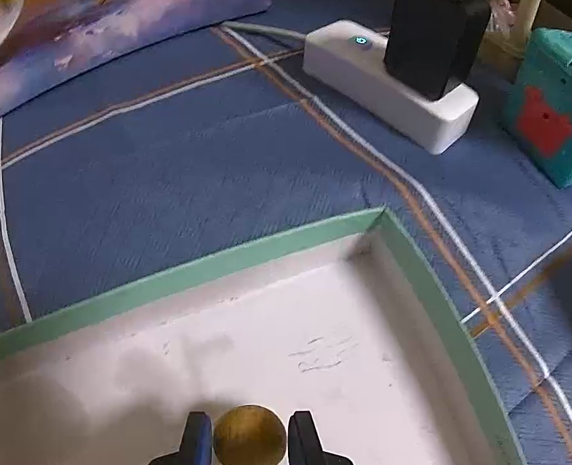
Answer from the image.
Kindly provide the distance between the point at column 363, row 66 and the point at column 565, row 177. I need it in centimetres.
About 14.7 centimetres, straight-line.
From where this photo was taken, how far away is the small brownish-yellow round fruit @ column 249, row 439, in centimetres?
11.2 centimetres from the camera.
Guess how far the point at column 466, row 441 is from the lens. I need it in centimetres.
The depth is 13.4 centimetres.
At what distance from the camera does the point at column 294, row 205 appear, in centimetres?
Its depth is about 19.8 centimetres.
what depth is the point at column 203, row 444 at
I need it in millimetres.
I'd estimate 90 millimetres.
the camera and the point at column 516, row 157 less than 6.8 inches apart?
no
